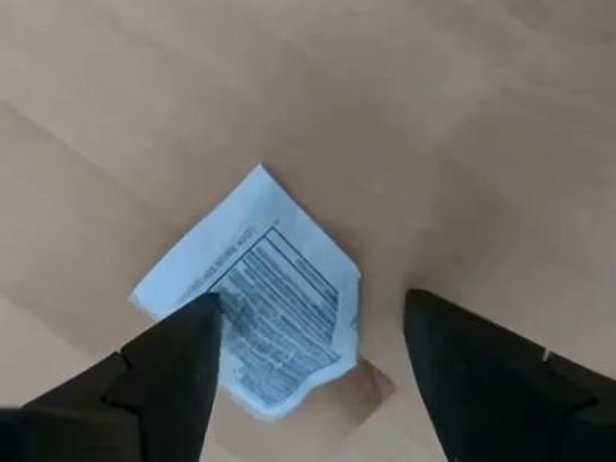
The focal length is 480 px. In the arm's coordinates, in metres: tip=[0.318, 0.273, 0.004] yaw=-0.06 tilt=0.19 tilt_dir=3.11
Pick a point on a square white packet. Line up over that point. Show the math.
Square white packet: pixel (256, 291)
Going straight down, the gripper lands at: (312, 304)
Error right in the image ≈ -0.013 m
Error up in the image ≈ 0.002 m
Image right, in the arm's axes = (cos(yaw), sin(yaw)) = (cos(-0.06), sin(-0.06)) = (0.998, -0.060)
Image up, in the arm's axes = (-sin(yaw), cos(yaw)) = (0.060, 0.998)
Move = error right × image right + error up × image up = -0.013 × (0.998, -0.060) + 0.002 × (0.060, 0.998) = (-0.013, 0.003) m
Goal = tip + move = (0.318, 0.273) + (-0.013, 0.003) = (0.305, 0.276) m
Length of the move = √((-0.013)² + 0.003²) = 0.013 m
Already lined up (within 0.02 m)? 0.013 < 0.02, so yes
